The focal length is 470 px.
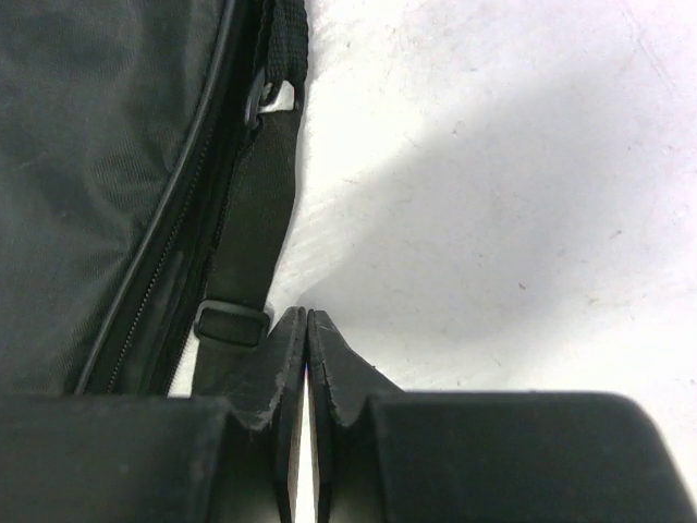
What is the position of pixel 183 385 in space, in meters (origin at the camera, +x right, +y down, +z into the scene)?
(-0.057, 0.043, 0.160)

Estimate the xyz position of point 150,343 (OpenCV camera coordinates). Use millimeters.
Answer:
(-60, 25, 138)

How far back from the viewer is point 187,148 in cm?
10.8

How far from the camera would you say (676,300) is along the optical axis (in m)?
0.14

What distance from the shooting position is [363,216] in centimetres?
13.9

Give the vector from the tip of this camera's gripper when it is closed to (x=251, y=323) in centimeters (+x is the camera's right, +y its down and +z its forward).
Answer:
(-1.7, 0.2, 0.0)

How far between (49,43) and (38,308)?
6.6 centimetres

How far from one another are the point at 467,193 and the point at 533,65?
0.117 ft

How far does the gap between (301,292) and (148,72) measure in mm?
76

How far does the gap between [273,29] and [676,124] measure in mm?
105

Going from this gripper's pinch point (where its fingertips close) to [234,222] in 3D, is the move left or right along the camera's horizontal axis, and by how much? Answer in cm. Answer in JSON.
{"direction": "left", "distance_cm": 1.9}

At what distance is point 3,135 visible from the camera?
107mm

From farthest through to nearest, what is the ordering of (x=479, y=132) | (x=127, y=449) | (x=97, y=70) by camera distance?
1. (x=479, y=132)
2. (x=97, y=70)
3. (x=127, y=449)

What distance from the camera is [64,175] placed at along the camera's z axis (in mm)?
108

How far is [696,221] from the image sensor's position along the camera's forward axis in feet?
0.45

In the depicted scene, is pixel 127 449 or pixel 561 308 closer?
pixel 127 449

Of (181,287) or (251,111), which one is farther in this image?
(181,287)

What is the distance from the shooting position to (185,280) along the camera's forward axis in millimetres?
136

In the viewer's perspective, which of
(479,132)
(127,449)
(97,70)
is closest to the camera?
(127,449)

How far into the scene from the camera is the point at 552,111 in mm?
127

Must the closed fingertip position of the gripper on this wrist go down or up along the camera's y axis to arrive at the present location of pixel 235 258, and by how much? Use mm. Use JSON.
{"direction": "up", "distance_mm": 19}

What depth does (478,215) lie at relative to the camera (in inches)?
5.42

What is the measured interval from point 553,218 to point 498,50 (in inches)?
1.90

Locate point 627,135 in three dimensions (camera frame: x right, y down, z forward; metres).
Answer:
(0.073, -0.033, 0.129)

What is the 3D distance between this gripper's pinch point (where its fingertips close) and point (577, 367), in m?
0.09

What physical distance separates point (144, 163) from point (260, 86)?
0.03m

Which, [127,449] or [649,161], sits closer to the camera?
[127,449]
